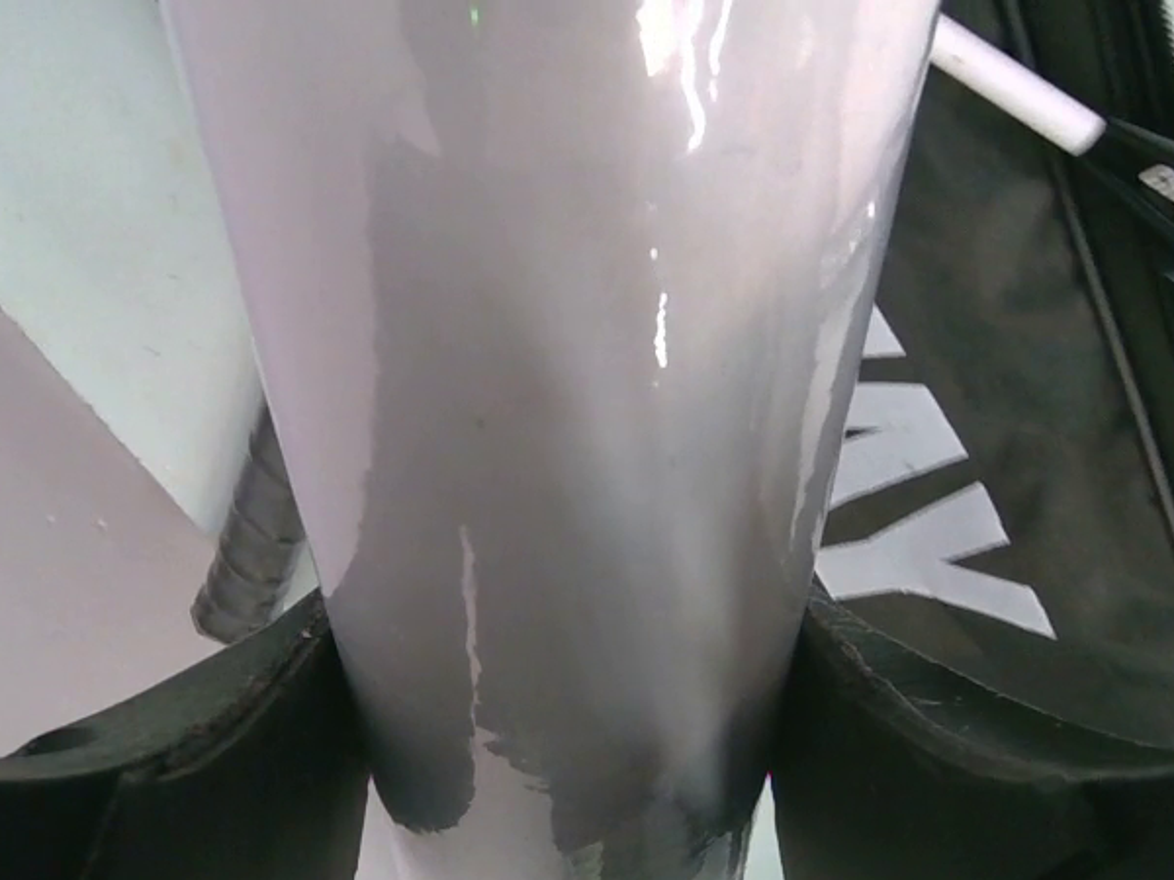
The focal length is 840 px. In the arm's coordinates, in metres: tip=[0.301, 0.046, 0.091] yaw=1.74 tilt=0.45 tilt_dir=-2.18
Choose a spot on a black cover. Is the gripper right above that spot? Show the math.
Black cover: at (1057, 552)
Going straight down, the gripper lands at: (572, 572)
Gap right in the image ≈ 0.096 m
Gap up in the image ≈ -0.028 m, ignoring height (the point only appears above the landing spot because of the viewpoint)
Image right, in the arm's axes = (cos(yaw), sin(yaw)) = (cos(1.74), sin(1.74)) = (-0.168, 0.986)
Image up, in the arm's axes = (-sin(yaw), cos(yaw)) = (-0.986, -0.168)
Move = gap right · image right + gap up · image up = 0.096 · (-0.168, 0.986) + (-0.028) · (-0.986, -0.168) = (0.011, 0.099) m
Goal = tip + move = (0.301, 0.046) + (0.011, 0.099) = (0.312, 0.145) m
Distance to move = √(0.011² + 0.099²) = 0.100 m
Lined up (within 0.02 m)? 0.100 ≥ 0.02, so no
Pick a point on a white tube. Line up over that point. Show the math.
White tube: at (965, 57)
Going straight down, the gripper lands at: (572, 572)
Gap right in the image ≈ 0.051 m
Gap up in the image ≈ 0.078 m
Image right, in the arm's axes = (cos(yaw), sin(yaw)) = (cos(1.74), sin(1.74)) = (-0.168, 0.986)
Image up, in the arm's axes = (-sin(yaw), cos(yaw)) = (-0.986, -0.168)
Move = gap right · image right + gap up · image up = 0.051 · (-0.168, 0.986) + 0.078 · (-0.986, -0.168) = (-0.085, 0.037) m
Goal = tip + move = (0.301, 0.046) + (-0.085, 0.037) = (0.216, 0.083) m
Distance to move = √((-0.085)² + 0.037²) = 0.093 m
Already lined up (within 0.02 m)? 0.093 ≥ 0.02, so no
